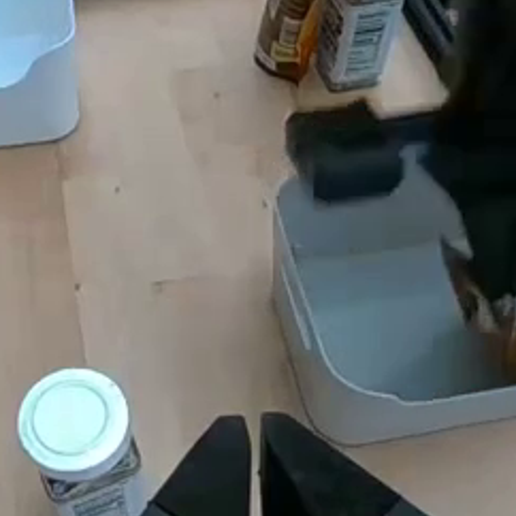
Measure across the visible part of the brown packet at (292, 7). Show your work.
True size ≈ 4.0 cm
Edge pixels: (267, 4), (320, 11)
Apparent size = √((320 - 267)² + (11 - 4)²) = 53 px
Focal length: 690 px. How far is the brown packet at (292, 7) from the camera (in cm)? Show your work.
Depth = focal length · true size / apparent size = 690 · 4.0 / 53 = 52.1 cm
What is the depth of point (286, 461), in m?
0.09
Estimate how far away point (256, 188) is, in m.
0.48
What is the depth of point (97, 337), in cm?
41.5
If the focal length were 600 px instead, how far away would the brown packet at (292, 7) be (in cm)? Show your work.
Depth = focal length · true size / apparent size = 600 · 4.0 / 53 = 45.3 cm
